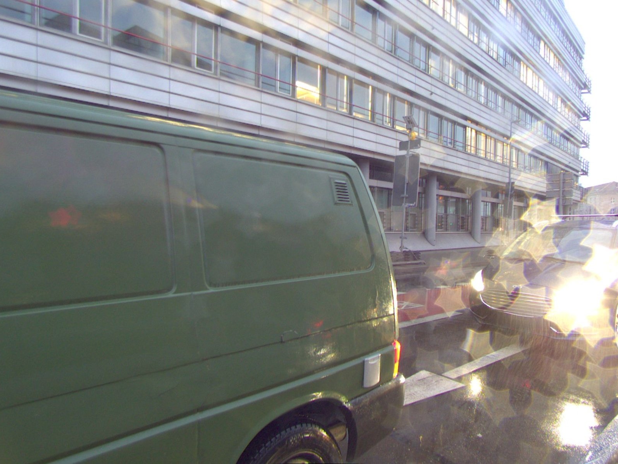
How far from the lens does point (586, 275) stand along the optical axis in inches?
184

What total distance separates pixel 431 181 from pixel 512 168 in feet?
31.0

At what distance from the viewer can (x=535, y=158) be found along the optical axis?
31414 mm

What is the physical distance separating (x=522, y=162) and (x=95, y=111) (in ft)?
107

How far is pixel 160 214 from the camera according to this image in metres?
1.24

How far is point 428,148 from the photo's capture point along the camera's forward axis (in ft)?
63.6

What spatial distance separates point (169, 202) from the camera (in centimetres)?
128

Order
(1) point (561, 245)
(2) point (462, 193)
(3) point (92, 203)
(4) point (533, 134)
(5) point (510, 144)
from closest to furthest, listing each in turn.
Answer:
(3) point (92, 203) < (1) point (561, 245) < (2) point (462, 193) < (5) point (510, 144) < (4) point (533, 134)

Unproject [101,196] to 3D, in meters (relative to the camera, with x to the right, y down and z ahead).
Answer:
(-0.63, -0.11, 1.18)

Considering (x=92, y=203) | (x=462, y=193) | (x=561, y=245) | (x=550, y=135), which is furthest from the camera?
(x=550, y=135)

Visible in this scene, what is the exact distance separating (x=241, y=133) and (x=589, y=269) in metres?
5.15

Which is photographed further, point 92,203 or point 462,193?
point 462,193

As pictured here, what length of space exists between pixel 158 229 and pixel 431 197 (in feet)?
69.5

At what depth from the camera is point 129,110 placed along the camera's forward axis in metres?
1.40

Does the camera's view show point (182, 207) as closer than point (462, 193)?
Yes

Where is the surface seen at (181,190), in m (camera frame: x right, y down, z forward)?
(-0.43, -0.13, 1.30)

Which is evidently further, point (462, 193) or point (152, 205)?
point (462, 193)

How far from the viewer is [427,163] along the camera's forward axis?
1963 cm

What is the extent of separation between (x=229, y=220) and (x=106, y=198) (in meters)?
0.40

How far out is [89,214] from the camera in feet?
3.70

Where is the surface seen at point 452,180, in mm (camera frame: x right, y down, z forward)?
(9103, -3109, 23962)

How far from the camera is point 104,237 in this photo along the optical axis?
4.18 feet

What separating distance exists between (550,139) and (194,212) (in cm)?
3956
